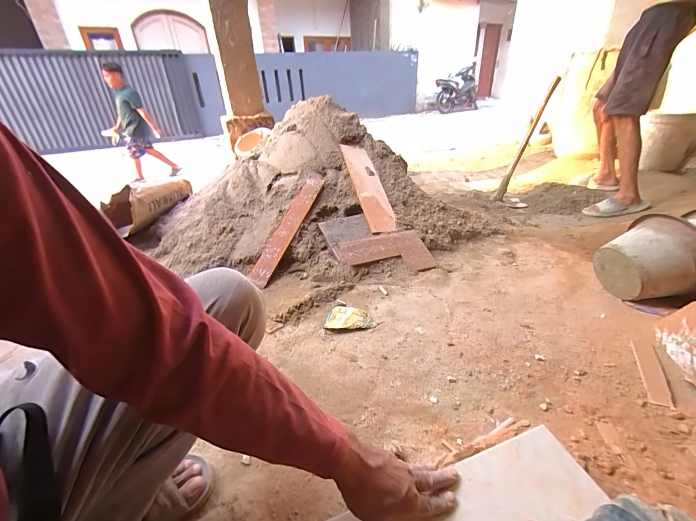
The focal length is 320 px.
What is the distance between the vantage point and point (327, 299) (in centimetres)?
91.8

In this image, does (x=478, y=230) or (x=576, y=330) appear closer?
(x=576, y=330)

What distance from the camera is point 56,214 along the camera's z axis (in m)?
0.211

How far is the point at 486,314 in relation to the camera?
883 mm

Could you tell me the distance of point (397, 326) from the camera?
2.703 feet

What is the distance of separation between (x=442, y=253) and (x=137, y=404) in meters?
1.040

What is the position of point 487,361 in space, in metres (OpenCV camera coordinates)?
(0.321, 0.232, 0.726)

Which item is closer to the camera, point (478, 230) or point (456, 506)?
point (456, 506)

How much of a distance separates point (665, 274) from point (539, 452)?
0.698 meters

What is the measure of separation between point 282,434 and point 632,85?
7.761 ft

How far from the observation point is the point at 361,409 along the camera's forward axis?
2.045 feet

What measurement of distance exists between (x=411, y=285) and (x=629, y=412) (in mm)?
555

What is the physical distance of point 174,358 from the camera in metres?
0.270

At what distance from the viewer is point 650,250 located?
84.3 centimetres

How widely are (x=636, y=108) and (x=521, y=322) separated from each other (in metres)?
1.697

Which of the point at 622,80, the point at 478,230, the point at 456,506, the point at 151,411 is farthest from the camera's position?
the point at 622,80

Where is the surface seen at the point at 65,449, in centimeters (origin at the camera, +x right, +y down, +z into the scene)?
(-28.7, 19.3, 32.2)

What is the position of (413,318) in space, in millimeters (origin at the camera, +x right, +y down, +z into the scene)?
(176, 156, 851)

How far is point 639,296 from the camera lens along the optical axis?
0.884m

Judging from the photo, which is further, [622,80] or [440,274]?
[622,80]

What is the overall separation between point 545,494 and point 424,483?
0.170 m

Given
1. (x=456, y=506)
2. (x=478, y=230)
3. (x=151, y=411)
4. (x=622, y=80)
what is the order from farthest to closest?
(x=622, y=80), (x=478, y=230), (x=456, y=506), (x=151, y=411)

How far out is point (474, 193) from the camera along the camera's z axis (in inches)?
97.99
